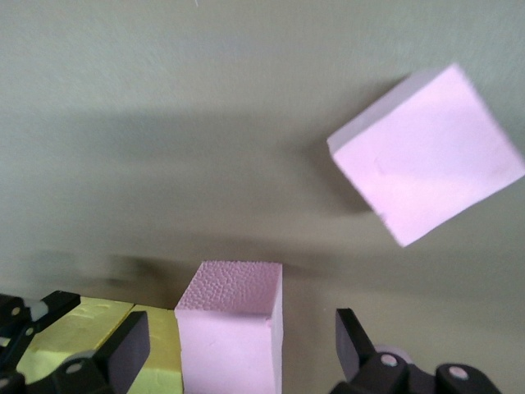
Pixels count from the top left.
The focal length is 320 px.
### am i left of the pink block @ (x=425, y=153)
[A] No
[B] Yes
B

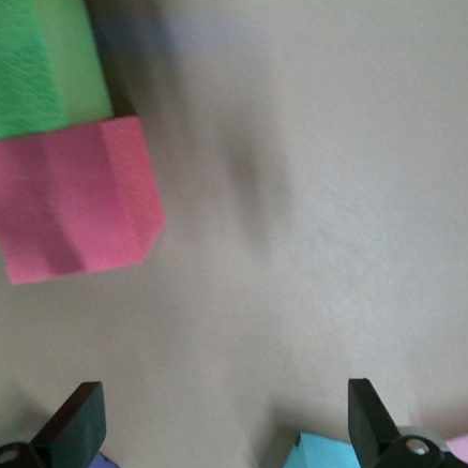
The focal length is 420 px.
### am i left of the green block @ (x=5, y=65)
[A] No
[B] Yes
A

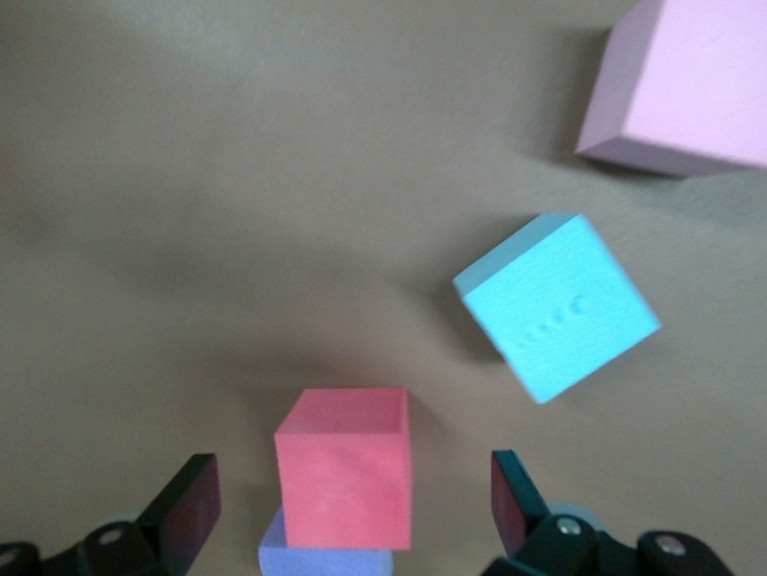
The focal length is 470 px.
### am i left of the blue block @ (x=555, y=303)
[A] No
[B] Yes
B

